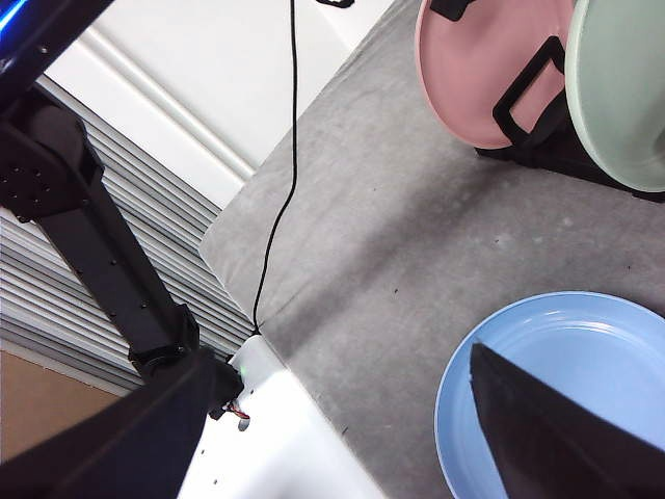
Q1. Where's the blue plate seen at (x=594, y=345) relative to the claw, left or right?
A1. Right.

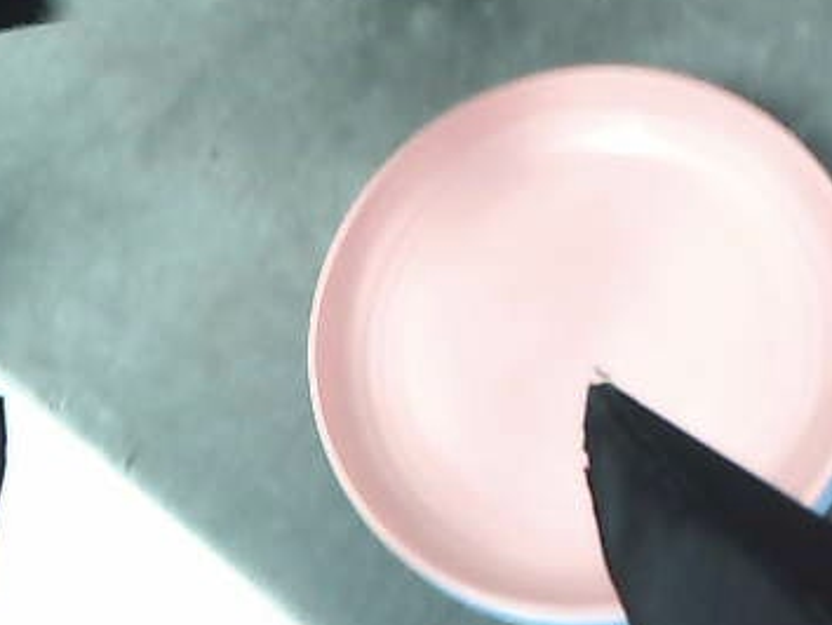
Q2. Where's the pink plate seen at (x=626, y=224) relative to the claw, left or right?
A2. Right.

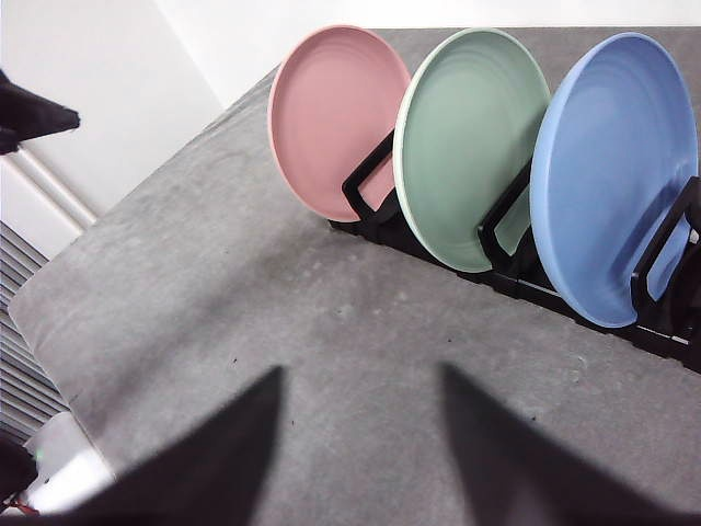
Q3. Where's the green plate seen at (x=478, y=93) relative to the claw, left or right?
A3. Right.

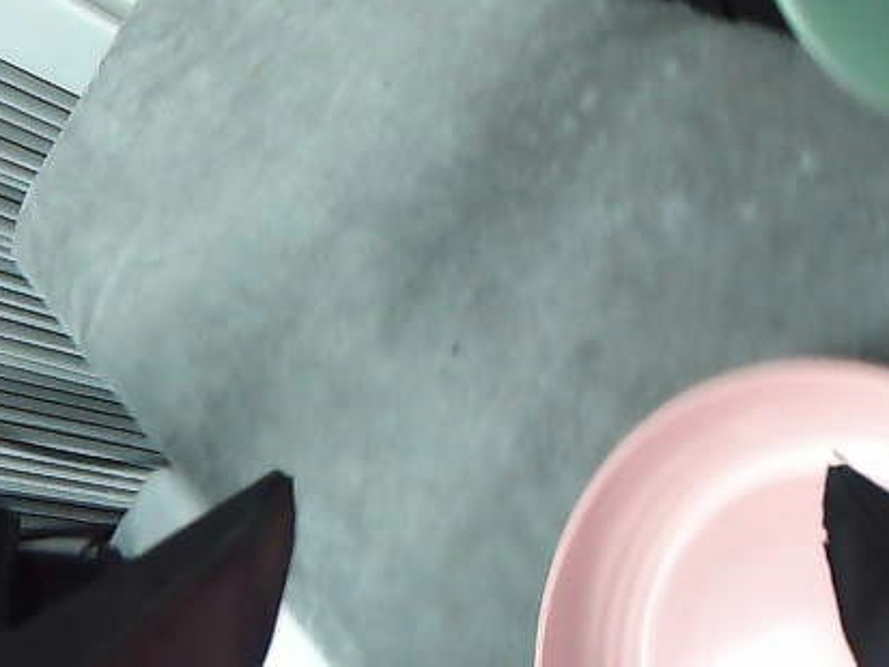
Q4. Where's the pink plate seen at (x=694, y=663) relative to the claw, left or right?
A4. Right.

